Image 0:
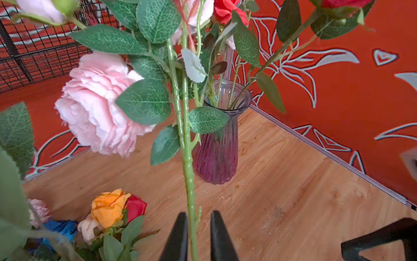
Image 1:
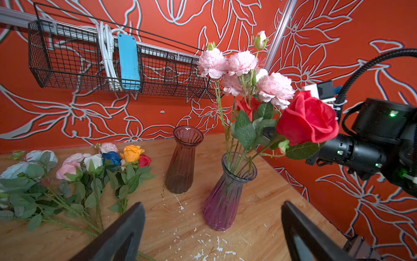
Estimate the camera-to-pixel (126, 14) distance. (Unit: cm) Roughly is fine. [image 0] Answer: 12 cm
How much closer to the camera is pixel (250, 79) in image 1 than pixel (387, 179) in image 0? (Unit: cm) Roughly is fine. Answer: 26 cm
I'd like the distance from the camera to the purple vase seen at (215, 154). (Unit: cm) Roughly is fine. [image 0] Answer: 42 cm
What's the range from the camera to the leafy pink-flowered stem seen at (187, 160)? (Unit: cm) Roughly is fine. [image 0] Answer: 15 cm
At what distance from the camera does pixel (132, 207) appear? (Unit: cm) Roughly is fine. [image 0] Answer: 39 cm
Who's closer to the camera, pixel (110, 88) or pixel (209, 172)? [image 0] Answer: pixel (110, 88)
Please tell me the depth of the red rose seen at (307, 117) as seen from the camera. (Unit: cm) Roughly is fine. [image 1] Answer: 17 cm
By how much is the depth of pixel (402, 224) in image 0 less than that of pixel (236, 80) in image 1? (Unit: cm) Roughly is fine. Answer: 12 cm
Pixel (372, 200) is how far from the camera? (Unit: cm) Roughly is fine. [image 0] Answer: 49 cm
